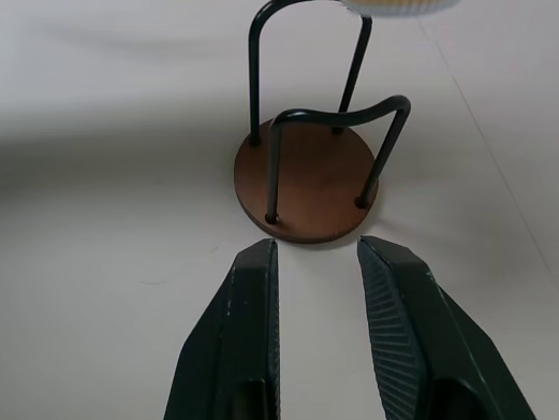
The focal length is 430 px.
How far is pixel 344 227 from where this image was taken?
0.285 m

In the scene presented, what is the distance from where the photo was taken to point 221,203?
30.2cm

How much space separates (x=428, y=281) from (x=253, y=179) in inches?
9.09

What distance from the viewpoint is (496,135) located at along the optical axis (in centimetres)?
34.3

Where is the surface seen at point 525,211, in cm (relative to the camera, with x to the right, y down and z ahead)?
(18.4, 0.1, 31.8)

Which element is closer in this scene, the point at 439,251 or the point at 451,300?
the point at 451,300

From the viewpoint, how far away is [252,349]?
0.064m

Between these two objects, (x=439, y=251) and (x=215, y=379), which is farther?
(x=439, y=251)

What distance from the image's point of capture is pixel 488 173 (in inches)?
12.88

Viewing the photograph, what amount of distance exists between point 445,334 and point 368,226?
0.754 ft

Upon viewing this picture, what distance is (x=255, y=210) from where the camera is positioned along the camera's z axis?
28.7cm

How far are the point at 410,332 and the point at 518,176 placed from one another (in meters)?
0.314

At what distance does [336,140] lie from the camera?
31.5cm

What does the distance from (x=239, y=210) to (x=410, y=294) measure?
0.771 feet

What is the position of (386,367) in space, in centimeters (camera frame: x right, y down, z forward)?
(2.0, 2.9, 7.9)

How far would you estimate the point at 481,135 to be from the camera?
34.1 cm

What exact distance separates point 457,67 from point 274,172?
23.8 centimetres

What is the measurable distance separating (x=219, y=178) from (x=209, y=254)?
58mm

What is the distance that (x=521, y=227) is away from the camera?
31.2cm

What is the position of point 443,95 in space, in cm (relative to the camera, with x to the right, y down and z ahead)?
(13.8, -9.7, 35.4)

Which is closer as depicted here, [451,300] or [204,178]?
[451,300]
